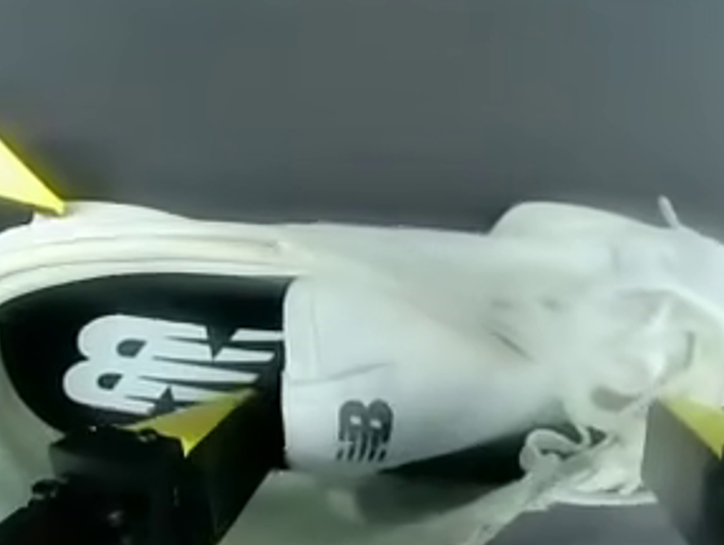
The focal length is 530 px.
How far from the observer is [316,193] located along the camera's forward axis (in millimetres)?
182

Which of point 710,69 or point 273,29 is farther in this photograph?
point 710,69

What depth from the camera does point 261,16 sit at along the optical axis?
0.175m

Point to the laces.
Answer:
[654, 321]

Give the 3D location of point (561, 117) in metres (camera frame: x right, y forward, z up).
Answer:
(0.082, 0.205, 0.064)

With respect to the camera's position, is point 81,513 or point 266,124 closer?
point 81,513

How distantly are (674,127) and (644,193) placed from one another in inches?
1.66

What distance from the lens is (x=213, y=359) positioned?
0.435 ft

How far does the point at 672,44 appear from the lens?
0.221 m

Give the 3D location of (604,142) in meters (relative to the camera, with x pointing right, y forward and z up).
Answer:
(0.104, 0.210, 0.056)

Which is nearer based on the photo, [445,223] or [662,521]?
[445,223]

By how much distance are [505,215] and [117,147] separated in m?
0.142

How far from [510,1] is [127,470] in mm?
215

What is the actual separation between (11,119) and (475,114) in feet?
0.579

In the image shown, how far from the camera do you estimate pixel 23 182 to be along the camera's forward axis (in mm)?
129

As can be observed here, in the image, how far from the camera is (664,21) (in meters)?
0.220

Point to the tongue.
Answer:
[346, 417]

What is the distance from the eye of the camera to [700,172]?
0.225 metres

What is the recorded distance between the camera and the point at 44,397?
12.4 cm
